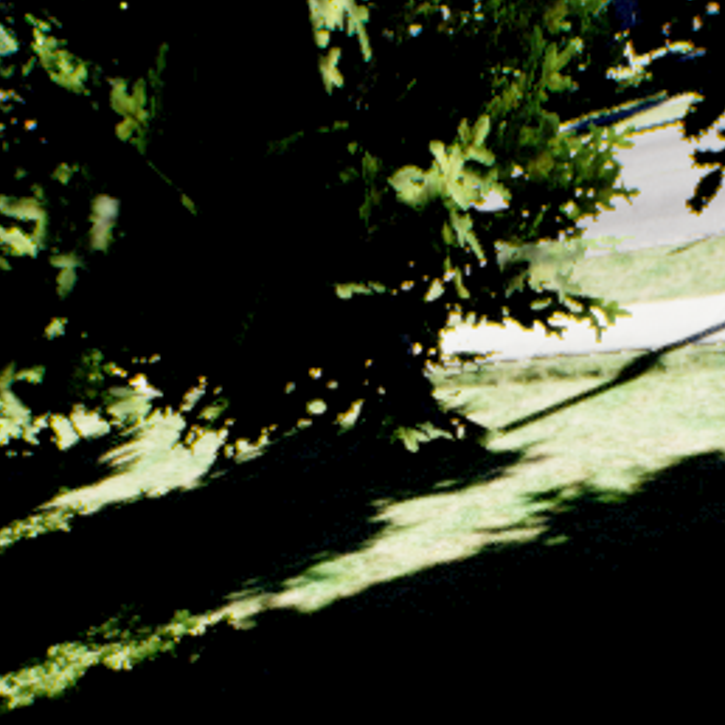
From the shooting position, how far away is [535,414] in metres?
7.81

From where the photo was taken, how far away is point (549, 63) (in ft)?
18.5

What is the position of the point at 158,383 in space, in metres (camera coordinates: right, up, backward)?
(-1.23, -0.19, -6.02)

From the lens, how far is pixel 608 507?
17.7ft

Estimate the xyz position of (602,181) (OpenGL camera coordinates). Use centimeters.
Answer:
(184, 131, -704)

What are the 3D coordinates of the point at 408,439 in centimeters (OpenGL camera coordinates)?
(32, -52, -582)

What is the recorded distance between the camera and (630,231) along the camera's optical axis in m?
12.6

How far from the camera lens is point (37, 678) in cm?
549

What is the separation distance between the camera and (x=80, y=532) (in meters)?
9.08

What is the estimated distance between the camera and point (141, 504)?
938 centimetres

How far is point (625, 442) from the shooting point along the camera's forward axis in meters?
6.55

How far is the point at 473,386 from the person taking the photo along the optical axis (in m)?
9.07
